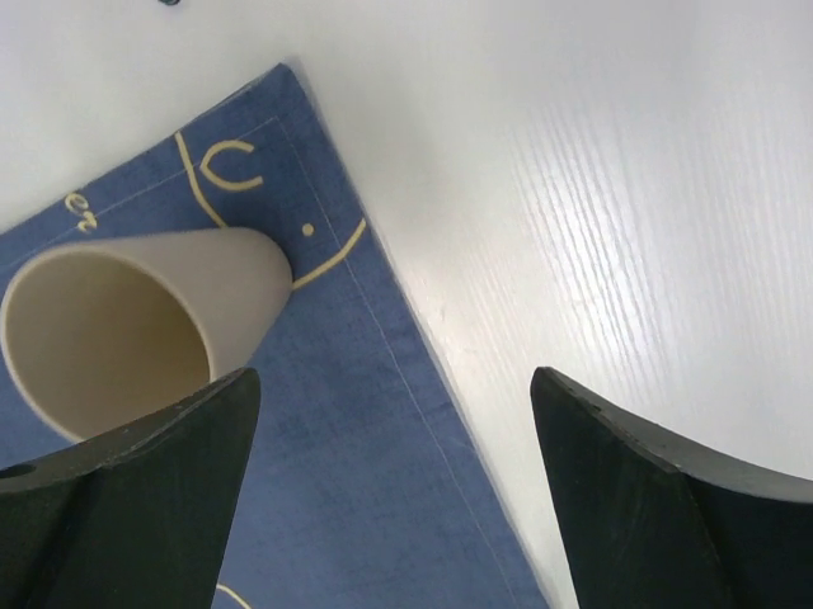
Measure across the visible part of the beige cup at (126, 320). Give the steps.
Physical size ≈ 13.9 cm
Endpoints: (7, 368), (285, 257)
Size in the image = √((285 − 7)² + (368 − 257)²) = 299 px
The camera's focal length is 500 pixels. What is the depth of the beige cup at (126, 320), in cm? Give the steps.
Depth = focal length × physical size / size in the image = 500 × 13.9 / 299 = 23.2 cm
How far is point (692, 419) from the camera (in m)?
0.30
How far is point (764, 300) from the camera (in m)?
0.28
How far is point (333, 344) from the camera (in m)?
0.31
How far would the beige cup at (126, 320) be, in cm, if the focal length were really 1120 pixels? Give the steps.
Depth = focal length × physical size / size in the image = 1120 × 13.9 / 299 = 52.1 cm
